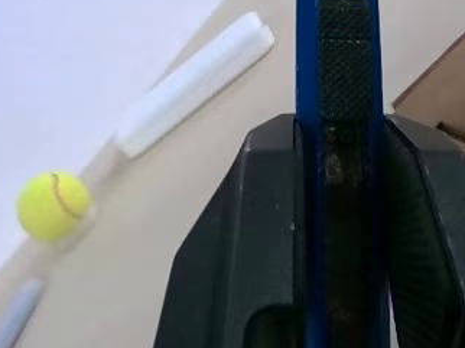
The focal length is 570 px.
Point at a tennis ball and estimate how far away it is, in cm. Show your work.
Location: (54, 201)
Endpoints: (35, 178), (70, 231)
Size in pixels = √((70 - 35)² + (231 - 178)²) = 64 px
Physical size ≈ 5.8 cm
Distance = focal length · physical size / size in pixels = 570 · 5.8 / 64 = 51.7 cm
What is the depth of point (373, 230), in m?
0.084
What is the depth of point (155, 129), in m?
0.552
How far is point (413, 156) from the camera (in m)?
0.077
